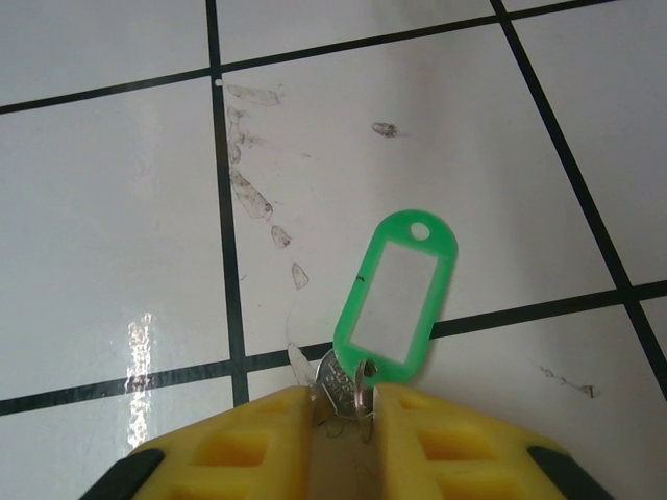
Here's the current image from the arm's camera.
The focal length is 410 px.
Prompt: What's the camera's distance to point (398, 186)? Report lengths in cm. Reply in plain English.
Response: Along the camera's viewing axis, point (398, 186) is 11.9 cm out.

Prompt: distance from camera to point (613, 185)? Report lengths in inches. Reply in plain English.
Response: The depth of point (613, 185) is 4.5 in.

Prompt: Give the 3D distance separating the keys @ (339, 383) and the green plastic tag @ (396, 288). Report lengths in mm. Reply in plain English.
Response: In the real scene, the keys @ (339, 383) and the green plastic tag @ (396, 288) are separated by 28 mm, point to point.

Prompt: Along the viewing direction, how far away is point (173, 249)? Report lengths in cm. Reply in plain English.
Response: The range from the camera to point (173, 249) is 11.7 cm.

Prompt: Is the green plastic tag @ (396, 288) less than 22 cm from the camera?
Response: yes

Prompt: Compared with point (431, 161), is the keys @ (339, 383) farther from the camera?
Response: no

